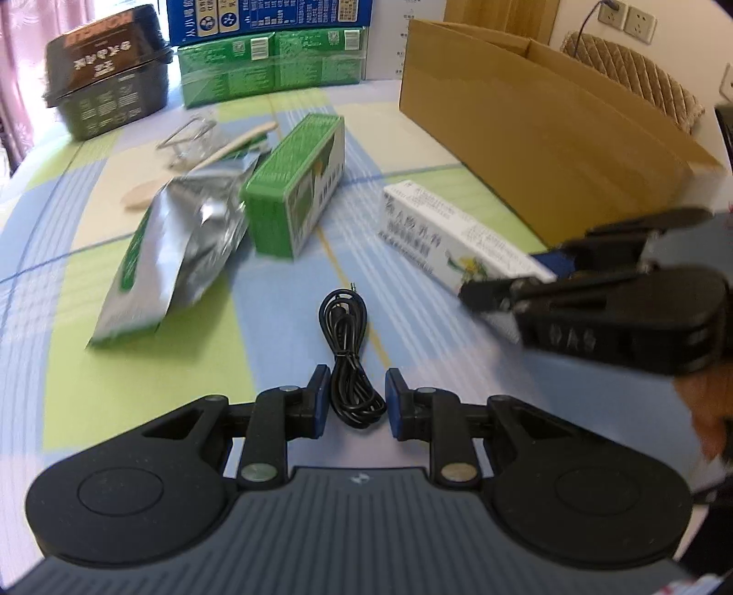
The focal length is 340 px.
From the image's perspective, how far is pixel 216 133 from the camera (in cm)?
26.7

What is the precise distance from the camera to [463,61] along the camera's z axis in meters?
0.254

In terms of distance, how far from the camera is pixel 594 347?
0.315ft

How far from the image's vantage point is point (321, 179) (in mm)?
233

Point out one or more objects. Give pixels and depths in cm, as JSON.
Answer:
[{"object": "checked tablecloth", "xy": [80, 297], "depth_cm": 19.0}, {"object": "crumpled silver foil pouch", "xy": [183, 256], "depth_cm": 17.0}, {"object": "wooden spoon", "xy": [241, 141], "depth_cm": 24.7}]

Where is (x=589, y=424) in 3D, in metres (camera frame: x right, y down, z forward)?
(0.136, 0.078, 0.158)

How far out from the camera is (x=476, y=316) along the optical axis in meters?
0.204

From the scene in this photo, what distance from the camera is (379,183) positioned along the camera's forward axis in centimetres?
28.6

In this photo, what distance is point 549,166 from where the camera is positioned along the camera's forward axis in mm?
218

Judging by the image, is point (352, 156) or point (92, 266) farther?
point (352, 156)

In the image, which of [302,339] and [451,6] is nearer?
[302,339]

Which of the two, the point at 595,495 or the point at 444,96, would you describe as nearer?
the point at 595,495

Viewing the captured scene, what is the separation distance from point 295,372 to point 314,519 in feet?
0.422

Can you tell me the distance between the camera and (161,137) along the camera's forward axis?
333 millimetres

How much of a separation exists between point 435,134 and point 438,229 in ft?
0.675

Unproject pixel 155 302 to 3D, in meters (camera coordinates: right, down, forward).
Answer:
(-0.104, 0.005, 0.153)

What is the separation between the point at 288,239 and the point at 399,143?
0.647 ft

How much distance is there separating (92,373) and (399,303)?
0.648 feet
